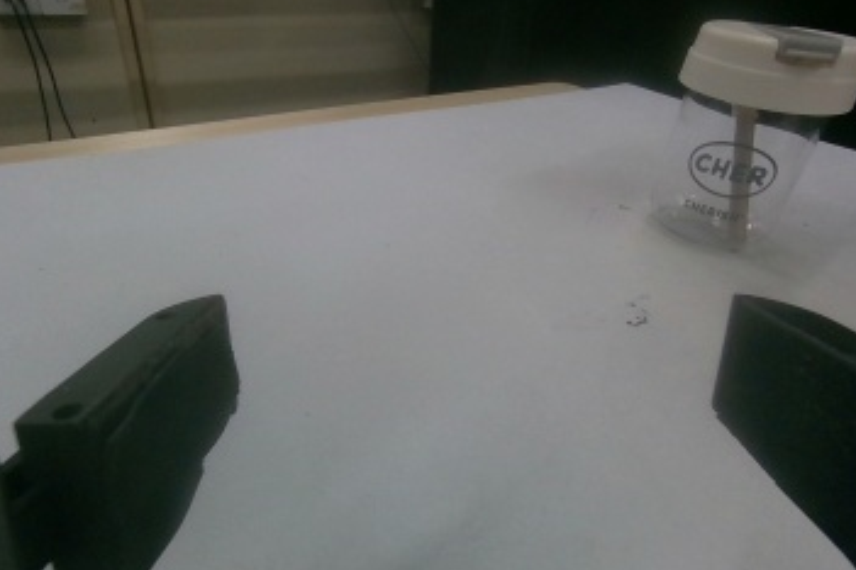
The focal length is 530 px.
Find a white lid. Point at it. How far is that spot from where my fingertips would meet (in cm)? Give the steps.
Where the fingertips would meet: at (464, 317), depth ~ 11.4 cm
White lid: at (791, 69), depth ~ 25.4 cm
Ahead = object depth - fingertip depth = 25.4 - 11.4 = 14.0 cm
Right of the fingertips ~ 17.0 cm
Down from the fingertips ~ -11.1 cm
Total distance = sqrt(ahead**2 + right**2 + down**2) = sqrt(14.0**2 + 17.0**2 + (-11.1)**2) = 24.7 cm
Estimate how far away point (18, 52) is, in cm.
116.7
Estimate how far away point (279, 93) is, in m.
1.620
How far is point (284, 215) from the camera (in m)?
0.305
